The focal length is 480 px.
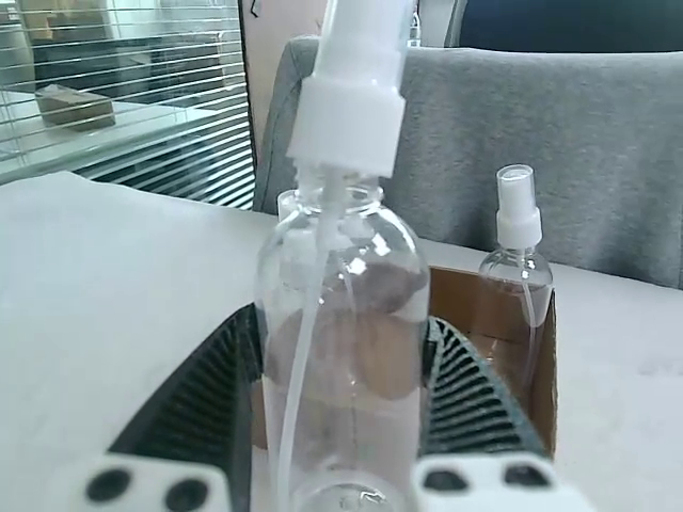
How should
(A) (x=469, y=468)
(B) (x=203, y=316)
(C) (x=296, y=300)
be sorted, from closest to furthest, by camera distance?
(A) (x=469, y=468) < (C) (x=296, y=300) < (B) (x=203, y=316)

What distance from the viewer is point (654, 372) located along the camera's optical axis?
0.35 meters

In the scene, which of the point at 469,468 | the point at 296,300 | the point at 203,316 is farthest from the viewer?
the point at 203,316

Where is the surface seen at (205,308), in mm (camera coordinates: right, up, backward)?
(-132, -46, -428)

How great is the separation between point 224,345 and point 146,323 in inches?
12.96

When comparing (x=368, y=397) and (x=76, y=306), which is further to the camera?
(x=76, y=306)

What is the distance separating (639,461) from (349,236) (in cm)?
27.3

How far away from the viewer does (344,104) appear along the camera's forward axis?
9.5 centimetres

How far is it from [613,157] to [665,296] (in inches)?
5.41

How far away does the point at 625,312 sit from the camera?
423 mm

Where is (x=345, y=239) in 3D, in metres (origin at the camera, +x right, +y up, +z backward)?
(-0.002, 0.004, -0.108)

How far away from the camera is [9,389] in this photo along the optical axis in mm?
324

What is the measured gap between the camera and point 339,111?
0.10 metres

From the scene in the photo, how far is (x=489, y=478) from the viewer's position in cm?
7.6

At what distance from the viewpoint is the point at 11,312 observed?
399 millimetres

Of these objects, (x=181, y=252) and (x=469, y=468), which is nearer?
(x=469, y=468)

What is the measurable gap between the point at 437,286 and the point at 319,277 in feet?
0.84

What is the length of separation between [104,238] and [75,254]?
42mm

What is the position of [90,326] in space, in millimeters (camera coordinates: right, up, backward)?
(-215, -58, -395)

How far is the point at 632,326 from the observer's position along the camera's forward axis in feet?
1.32

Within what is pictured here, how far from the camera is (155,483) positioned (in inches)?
2.78

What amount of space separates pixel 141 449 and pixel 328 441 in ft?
0.21

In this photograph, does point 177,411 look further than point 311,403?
No
